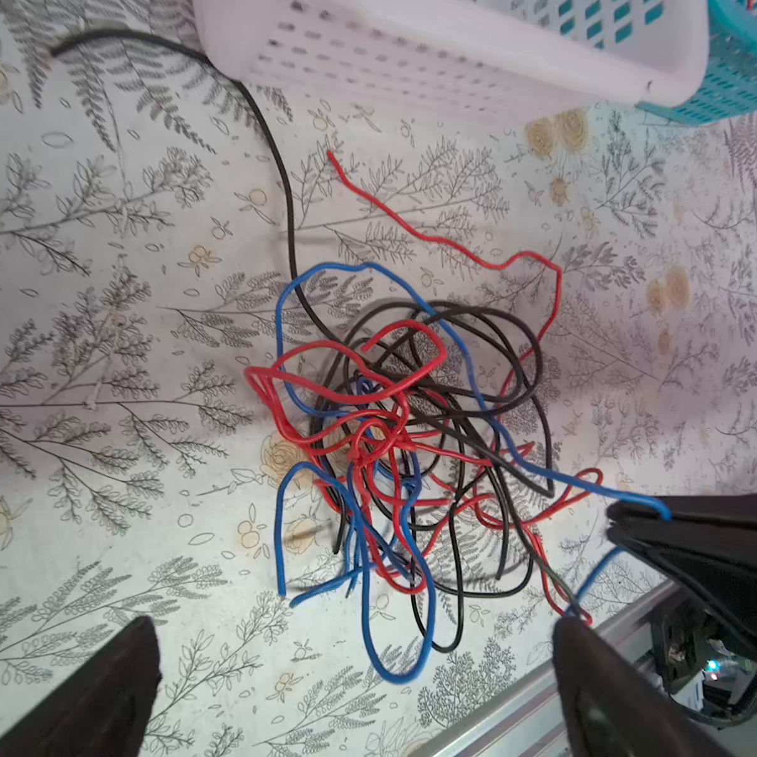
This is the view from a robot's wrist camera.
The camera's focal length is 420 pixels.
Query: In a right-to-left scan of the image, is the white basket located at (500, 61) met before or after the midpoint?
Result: before
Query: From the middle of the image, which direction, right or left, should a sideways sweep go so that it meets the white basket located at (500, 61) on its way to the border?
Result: right
